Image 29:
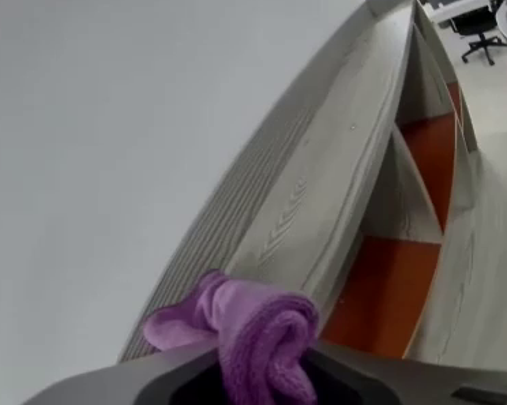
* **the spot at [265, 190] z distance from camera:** 22.7 centimetres
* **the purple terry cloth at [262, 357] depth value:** 6.5 centimetres
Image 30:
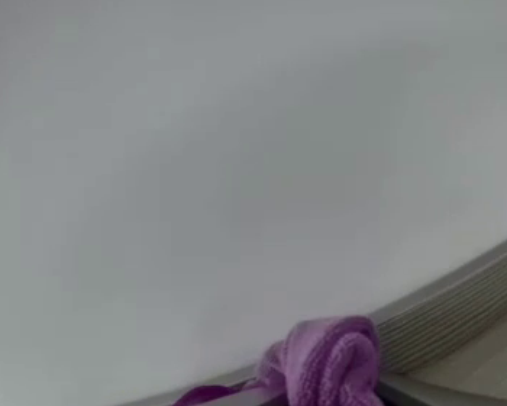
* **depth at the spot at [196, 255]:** 12.1 centimetres
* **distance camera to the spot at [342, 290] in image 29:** 29.2 centimetres
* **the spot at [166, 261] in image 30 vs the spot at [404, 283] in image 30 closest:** The spot at [404, 283] in image 30
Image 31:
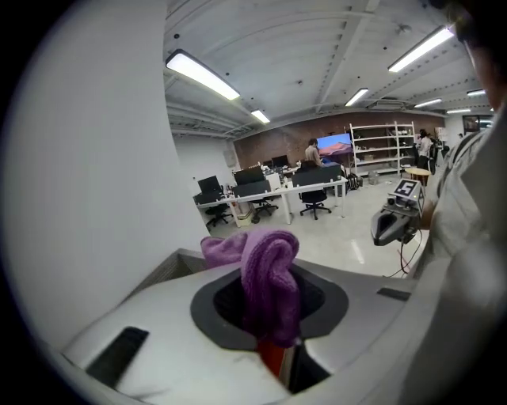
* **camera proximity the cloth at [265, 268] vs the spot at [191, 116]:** The cloth at [265, 268]
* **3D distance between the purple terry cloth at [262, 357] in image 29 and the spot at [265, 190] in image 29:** 17.7 centimetres
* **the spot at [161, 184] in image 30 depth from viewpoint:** 12.3 centimetres
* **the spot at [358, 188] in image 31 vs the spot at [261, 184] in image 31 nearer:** The spot at [261, 184] in image 31
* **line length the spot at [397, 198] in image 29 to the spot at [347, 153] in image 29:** 12.1 centimetres
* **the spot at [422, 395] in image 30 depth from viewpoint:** 4.2 centimetres
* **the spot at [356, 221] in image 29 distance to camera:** 11.4 centimetres
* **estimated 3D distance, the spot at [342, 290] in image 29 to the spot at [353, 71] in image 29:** 32.8 centimetres
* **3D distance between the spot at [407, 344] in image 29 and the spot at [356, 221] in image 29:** 20.6 centimetres
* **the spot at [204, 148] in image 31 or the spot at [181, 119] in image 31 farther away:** The spot at [204, 148] in image 31
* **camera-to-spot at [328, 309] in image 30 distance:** 10.4 centimetres
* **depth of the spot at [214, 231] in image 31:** 241.8 centimetres
